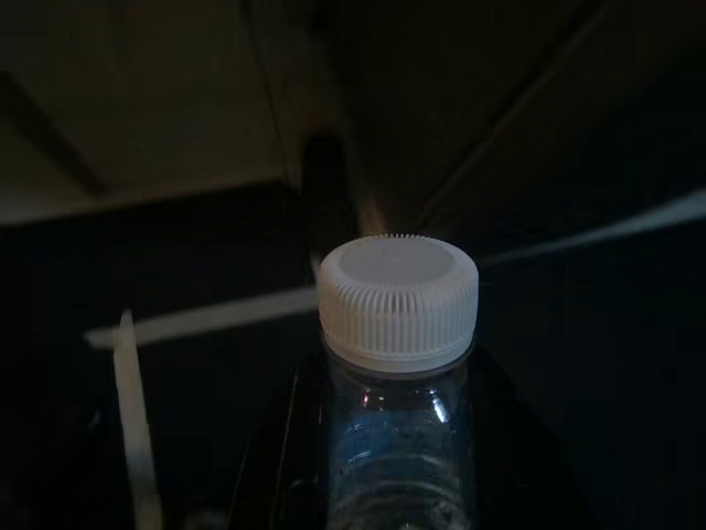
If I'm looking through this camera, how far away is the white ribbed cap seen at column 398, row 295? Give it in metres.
0.07 metres
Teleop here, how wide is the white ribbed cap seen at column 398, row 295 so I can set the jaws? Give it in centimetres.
3 centimetres
